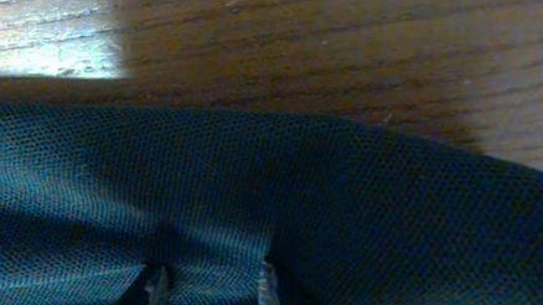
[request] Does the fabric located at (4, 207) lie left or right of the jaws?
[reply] Looks like left.
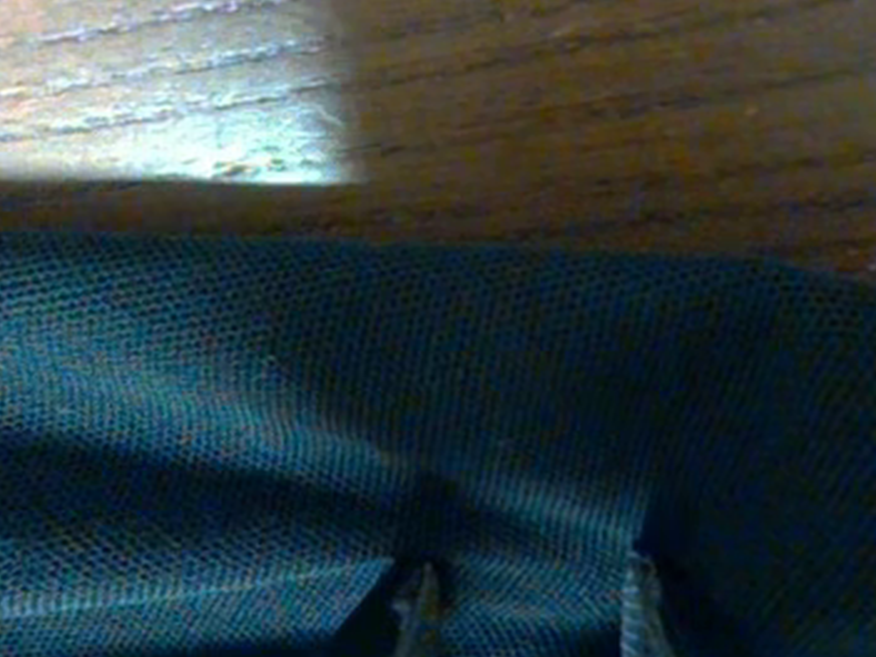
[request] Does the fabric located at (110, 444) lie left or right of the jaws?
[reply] Looks like left.
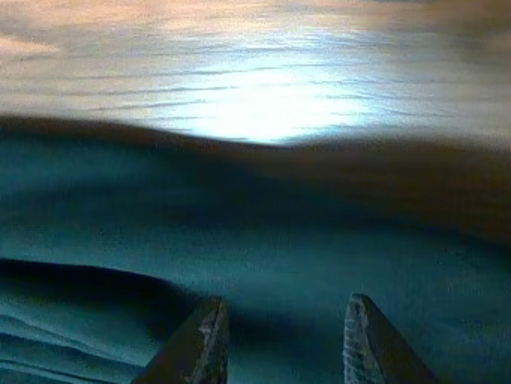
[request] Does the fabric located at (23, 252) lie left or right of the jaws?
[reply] Looks like left.
